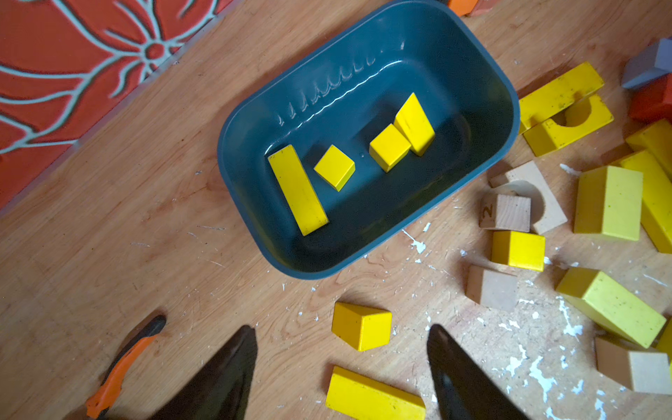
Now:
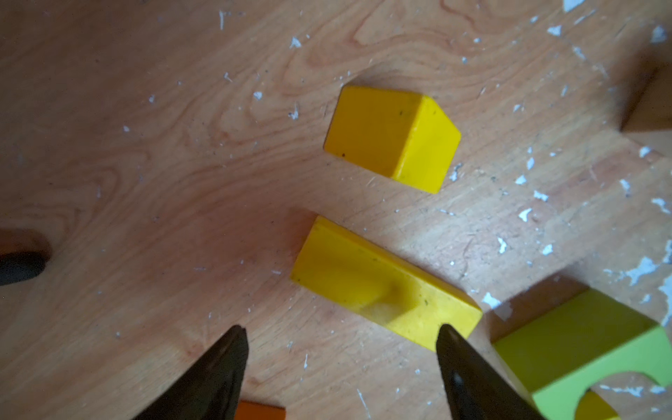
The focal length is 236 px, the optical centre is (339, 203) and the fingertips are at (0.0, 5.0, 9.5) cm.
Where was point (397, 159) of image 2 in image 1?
[358, 342]
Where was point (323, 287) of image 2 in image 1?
[342, 407]
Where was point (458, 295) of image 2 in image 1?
[411, 400]
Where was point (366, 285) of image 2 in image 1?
[362, 403]
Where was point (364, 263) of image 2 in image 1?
[359, 390]
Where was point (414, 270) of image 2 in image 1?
[386, 389]
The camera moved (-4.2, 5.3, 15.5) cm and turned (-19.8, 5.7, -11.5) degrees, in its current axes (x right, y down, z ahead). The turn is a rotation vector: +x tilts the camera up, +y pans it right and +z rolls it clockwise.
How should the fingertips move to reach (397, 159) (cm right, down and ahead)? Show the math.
In image 1: (358, 342)
Lens distortion: small, but non-square pixels can throw off triangulation
Depth ≈ 8.5 cm
Right of the camera = (x − centre x) × depth ÷ focal length = (397 − 339) × 8.5 ÷ 236 = 2.1 cm
Down from the camera = (y − centre y) × depth ÷ focal length = (159 − 203) × 8.5 ÷ 236 = -1.6 cm
From the fingertips = (right, down, depth) − fingertips = (2.1, -1.6, 8.5) − (0.0, 5.0, 9.5) = (2.1, -6.6, -1.0) cm
Is that point where the fingertips would close? no
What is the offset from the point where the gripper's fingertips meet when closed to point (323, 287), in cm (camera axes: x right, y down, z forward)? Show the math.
In image 1: (342, 407)
Lens distortion: small
Corrected for the turn = (342, 407) rotated by (19.8, -5.7, 11.5) degrees = (294, 291)
Shift in x = 294 − 323 = -29 px
Pixels from centre = 294 − 339 = -45 px
Depth = (focal length × move right − pixels from centre × move ahead) ÷ shift = (236 × (-4.2) − (-45) × 15.5) ÷ (-29) = (-991.2 − (-697.5)) ÷ (-29) = -293.7 ÷ (-29) = 10.1 cm
Right of the camera ≈ -0.7 cm
Down from the camera ≈ 3.4 cm
From the fingertips = (right, down, depth) − fingertips = (-0.7, 3.4, 10.1) − (0.0, 5.0, 9.5) = (-0.7, -1.6, 0.6) cm
Is that point where the fingertips would close? maybe
